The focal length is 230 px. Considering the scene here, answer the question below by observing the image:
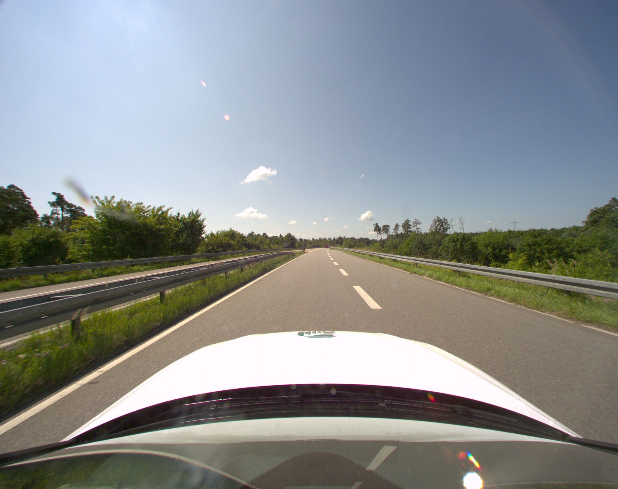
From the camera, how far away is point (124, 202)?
55.0 feet

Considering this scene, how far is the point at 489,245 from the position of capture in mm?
40579

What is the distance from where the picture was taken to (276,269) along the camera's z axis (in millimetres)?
14548

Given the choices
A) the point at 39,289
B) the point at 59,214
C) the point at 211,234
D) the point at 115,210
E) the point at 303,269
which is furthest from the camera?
the point at 59,214

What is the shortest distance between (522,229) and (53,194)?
11031cm

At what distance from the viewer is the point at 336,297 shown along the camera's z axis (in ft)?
22.0

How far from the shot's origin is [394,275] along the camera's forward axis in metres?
11.4

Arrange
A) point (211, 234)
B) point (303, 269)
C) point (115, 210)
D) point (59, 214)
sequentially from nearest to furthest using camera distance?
point (303, 269) < point (115, 210) < point (211, 234) < point (59, 214)

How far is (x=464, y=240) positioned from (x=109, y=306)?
4670 cm

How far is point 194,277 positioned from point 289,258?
16722 millimetres

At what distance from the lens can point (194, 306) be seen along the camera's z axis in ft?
18.0

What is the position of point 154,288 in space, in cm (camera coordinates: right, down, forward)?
(-331, 93, 482)

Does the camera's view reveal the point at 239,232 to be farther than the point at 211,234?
Yes

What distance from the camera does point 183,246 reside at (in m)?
23.8

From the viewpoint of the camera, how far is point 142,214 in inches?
763

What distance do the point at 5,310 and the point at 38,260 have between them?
1681 inches

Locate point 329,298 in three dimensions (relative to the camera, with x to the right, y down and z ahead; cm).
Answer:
(45, 155, 659)

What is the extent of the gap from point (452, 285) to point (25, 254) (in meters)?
49.1

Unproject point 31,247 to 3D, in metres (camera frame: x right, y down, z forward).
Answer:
(-37.54, 0.58, 30.81)

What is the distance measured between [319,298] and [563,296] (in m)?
5.70

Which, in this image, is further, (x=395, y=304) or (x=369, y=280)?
(x=369, y=280)

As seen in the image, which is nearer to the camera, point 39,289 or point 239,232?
point 39,289

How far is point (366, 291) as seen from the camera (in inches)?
296
